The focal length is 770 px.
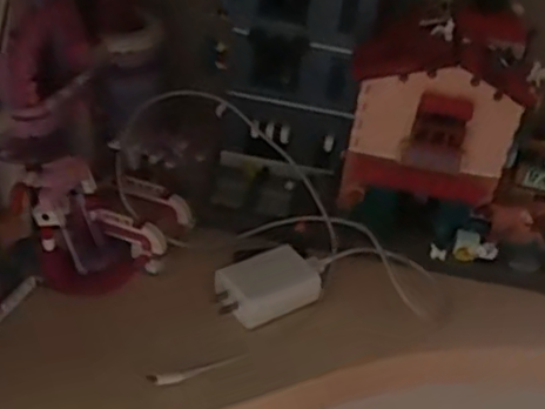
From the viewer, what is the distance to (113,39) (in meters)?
0.591

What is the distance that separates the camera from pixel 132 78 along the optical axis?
601 mm

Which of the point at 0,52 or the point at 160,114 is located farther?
the point at 160,114

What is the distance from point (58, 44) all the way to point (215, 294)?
202mm

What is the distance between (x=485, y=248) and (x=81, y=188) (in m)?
0.300

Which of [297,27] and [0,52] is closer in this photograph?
[0,52]

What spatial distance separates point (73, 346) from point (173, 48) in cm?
24.1

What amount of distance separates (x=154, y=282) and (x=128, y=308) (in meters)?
0.030

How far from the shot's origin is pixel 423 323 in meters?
0.542

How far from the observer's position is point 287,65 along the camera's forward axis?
596 millimetres

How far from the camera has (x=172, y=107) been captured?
62.0cm

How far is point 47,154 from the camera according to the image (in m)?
0.527

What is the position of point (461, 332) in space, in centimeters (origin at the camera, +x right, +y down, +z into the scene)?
(13.4, 9.1, 54.4)

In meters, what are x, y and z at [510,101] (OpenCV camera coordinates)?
(0.164, -0.071, 0.528)

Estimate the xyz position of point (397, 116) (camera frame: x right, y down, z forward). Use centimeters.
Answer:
(8.9, -6.2, 54.5)

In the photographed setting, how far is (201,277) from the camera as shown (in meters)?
0.541

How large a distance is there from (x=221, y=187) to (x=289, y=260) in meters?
0.085

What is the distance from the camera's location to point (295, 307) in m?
0.536

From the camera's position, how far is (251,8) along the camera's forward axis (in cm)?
58.3

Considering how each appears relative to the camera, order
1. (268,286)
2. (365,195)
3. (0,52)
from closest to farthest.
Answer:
1. (0,52)
2. (268,286)
3. (365,195)

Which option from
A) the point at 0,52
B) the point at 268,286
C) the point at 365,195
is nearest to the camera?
the point at 0,52

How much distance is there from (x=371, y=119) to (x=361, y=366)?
173 millimetres
